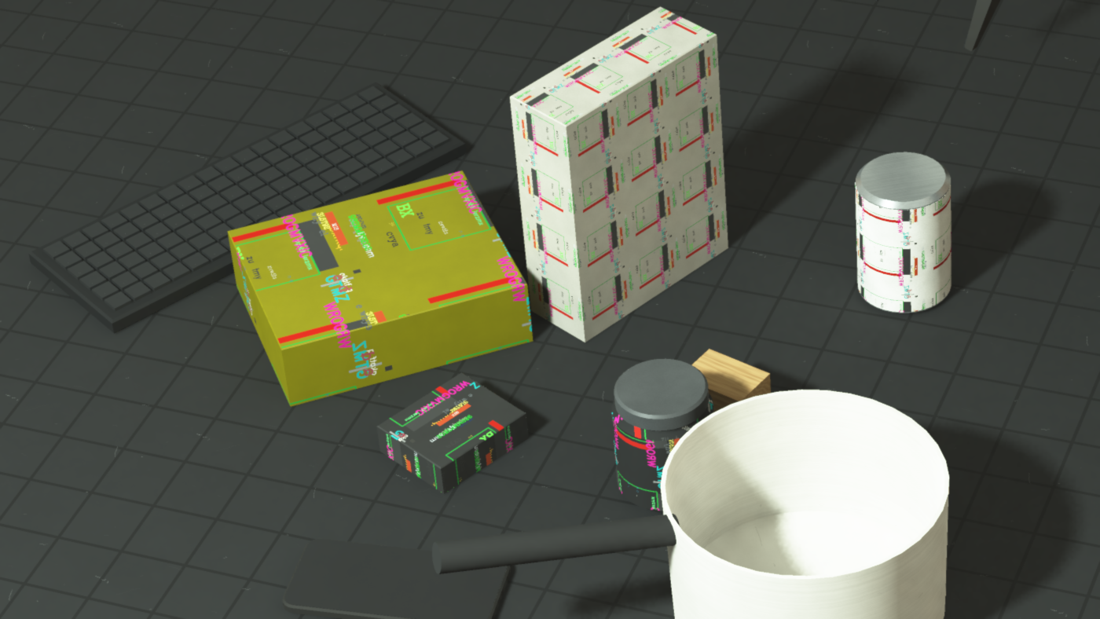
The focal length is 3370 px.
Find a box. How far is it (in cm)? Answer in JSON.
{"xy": [452, 433], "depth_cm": 254.9}
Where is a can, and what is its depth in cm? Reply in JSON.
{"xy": [903, 232], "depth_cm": 261.0}
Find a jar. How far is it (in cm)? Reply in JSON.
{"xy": [654, 423], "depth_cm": 244.4}
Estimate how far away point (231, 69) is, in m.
3.014
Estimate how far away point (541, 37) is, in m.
3.017
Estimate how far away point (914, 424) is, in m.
2.380
